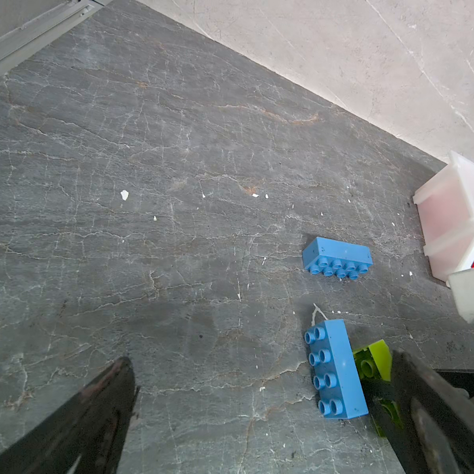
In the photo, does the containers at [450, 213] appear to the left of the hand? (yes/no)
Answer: no
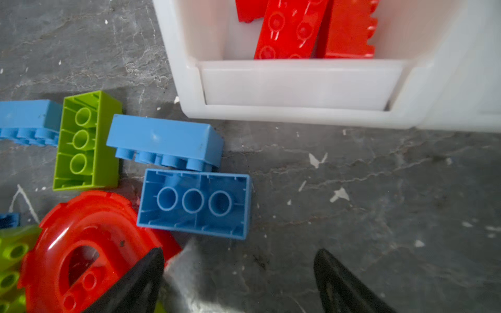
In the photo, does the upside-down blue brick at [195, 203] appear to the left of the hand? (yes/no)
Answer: yes
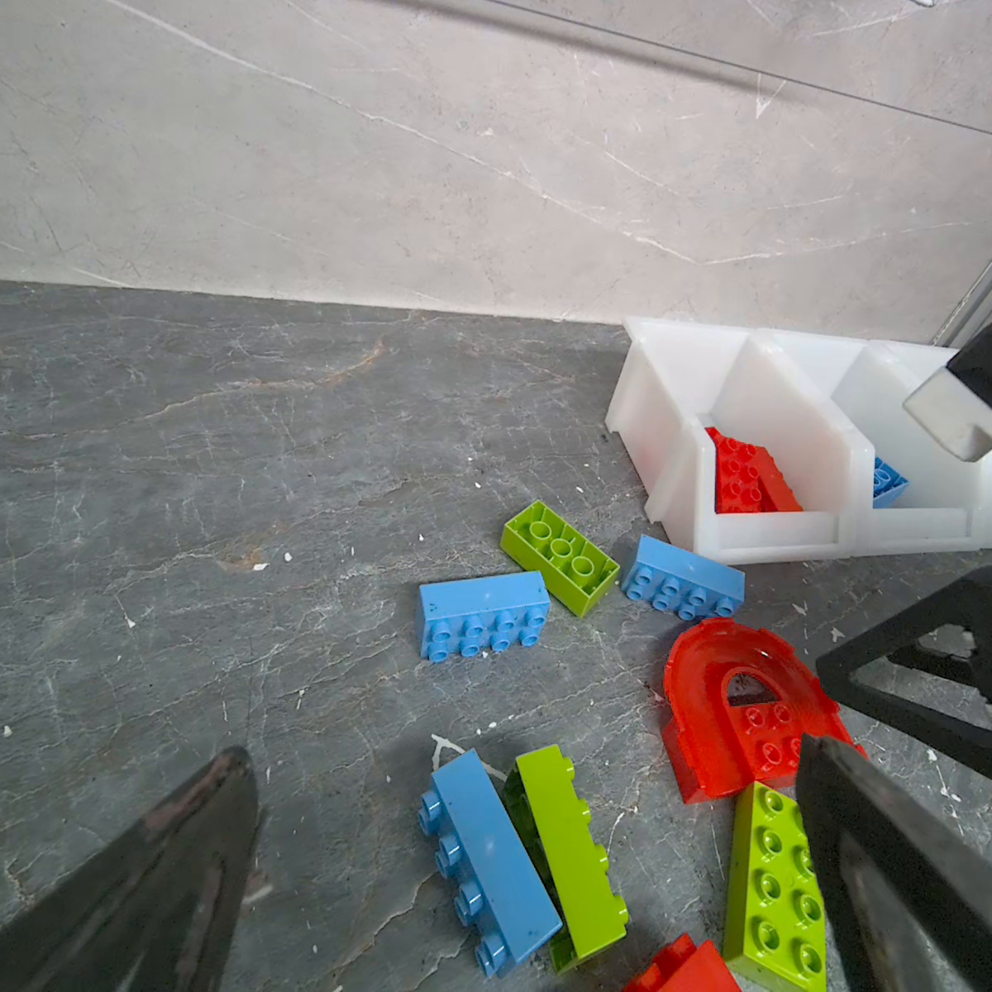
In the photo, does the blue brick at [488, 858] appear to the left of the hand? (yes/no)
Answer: yes
